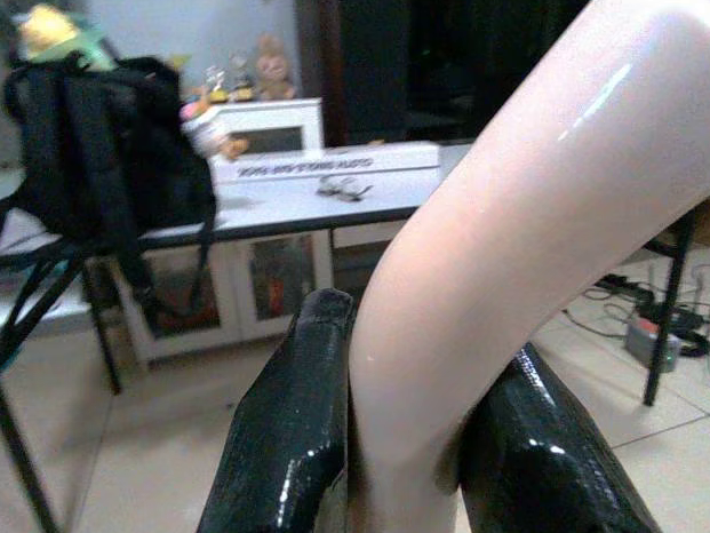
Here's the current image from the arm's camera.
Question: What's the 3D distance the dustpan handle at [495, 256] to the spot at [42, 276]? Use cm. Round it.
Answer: Best guess: 98 cm.

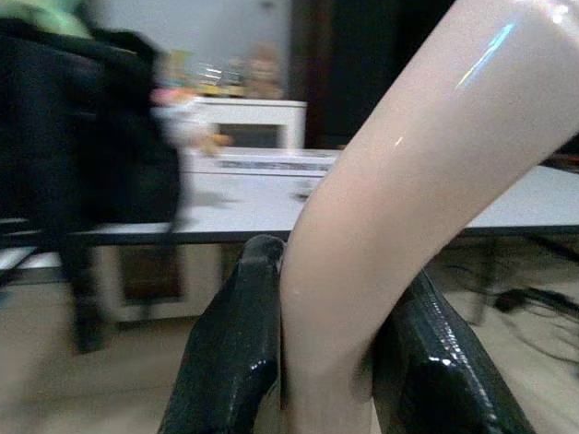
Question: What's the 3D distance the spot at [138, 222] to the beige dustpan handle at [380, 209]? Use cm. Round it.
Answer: Best guess: 54 cm.

